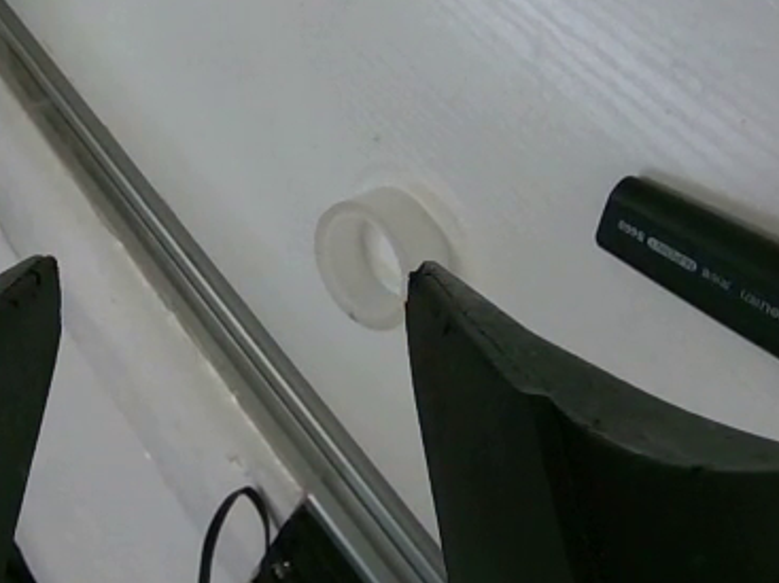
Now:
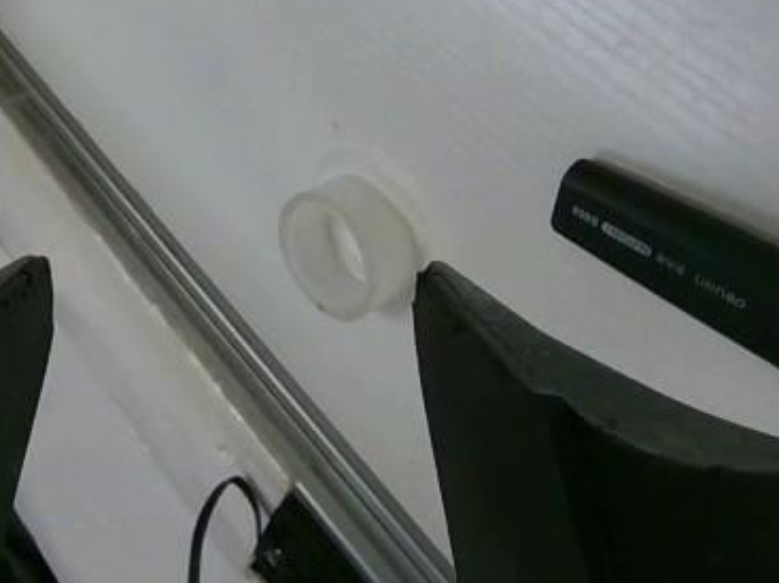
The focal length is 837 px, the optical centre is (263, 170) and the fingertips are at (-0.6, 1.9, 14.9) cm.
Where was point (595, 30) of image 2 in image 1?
[648, 53]
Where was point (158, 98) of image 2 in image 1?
[191, 106]
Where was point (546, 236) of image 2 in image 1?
[590, 250]
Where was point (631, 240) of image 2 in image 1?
[677, 255]
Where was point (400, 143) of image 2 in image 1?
[443, 156]
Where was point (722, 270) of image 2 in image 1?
[768, 286]
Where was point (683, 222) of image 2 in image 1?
[730, 240]
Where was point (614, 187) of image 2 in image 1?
[661, 204]
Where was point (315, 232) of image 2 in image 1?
[350, 242]
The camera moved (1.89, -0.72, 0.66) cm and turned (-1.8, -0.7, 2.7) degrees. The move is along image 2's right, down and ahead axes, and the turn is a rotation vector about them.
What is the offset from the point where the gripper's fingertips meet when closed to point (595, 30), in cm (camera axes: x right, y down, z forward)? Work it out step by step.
Match in image 1: (648, 53)
Lens distortion: small
Without the rotation = (648, 53) rotated by (1.8, 0.7, -2.7) degrees = (656, 7)
Disparity in x = 656 − 595 = 61 px
Pixels from centre = 656 − 263 = 393 px
Depth = (focal length × move right − pixels from centre × move ahead) / disparity = (837 × 1.89 − 393 × 0.66) / 61 = (1581.93 − 259.38) / 61 = 1322.55 / 61 = 21.7 cm
Right of the camera = (x − centre x) × depth / focal length = (595 − 263) × 21.7 / 837 = 8.6 cm
Down from the camera = (y − centre y) × depth / focal length = (30 − 170) × 21.7 / 837 = -3.6 cm
Offset = (right, down, depth) − fingertips = (8.6, -3.6, 21.7) − (-0.6, 1.9, 14.9) = (9.2, -5.5, 6.8) cm
Would closing now pinch that exact spot? no
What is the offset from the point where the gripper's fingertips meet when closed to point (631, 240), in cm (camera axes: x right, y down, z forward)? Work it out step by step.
Match in image 1: (677, 255)
Lens distortion: small
Without the rotation = (677, 255) rotated by (1.8, 0.7, -2.7) degrees = (692, 209)
Disparity in x = 692 − 631 = 61 px
Pixels from centre = 692 − 263 = 429 px
Depth = (focal length × move right − pixels from centre × move ahead) / disparity = (837 × 1.89 − 429 × 0.66) / 61 = (1581.93 − 283.14) / 61 = 1298.79 / 61 = 21.3 cm
Right of the camera = (x − centre x) × depth / focal length = (631 − 263) × 21.3 / 837 = 9.4 cm
Down from the camera = (y − centre y) × depth / focal length = (240 − 170) × 21.3 / 837 = 1.8 cm
Offset = (right, down, depth) − fingertips = (9.4, 1.8, 21.3) − (-0.6, 1.9, 14.9) = (10.0, -0.1, 6.4) cm
Would closing now pinch that exact spot? no
